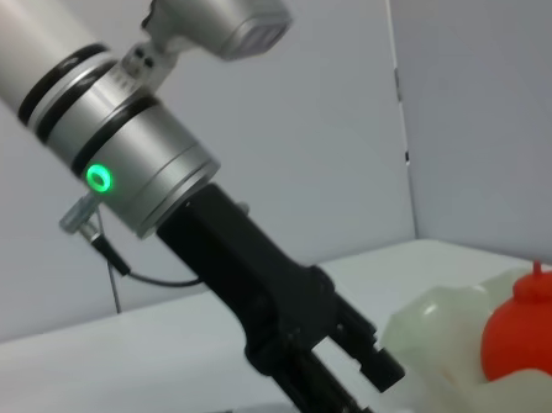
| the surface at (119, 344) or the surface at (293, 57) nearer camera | The surface at (119, 344) |
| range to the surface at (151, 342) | 0.74m |
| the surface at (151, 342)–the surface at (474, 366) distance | 0.34m |
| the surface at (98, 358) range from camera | 0.71m |
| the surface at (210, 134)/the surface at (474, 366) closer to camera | The surface at (474, 366) |
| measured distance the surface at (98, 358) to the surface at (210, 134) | 0.30m |
